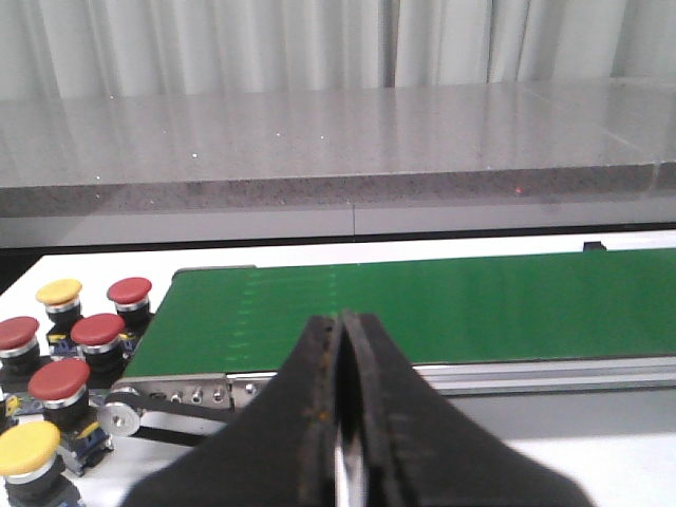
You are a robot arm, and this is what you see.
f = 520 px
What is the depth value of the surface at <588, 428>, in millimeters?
About 390 millimeters.

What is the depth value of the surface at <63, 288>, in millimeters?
About 464 millimeters.

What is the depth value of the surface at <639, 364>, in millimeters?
About 357 millimeters.

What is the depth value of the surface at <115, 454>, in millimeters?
About 388 millimeters.

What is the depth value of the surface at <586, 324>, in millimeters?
About 389 millimeters.

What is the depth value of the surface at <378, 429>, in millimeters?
About 73 millimeters.

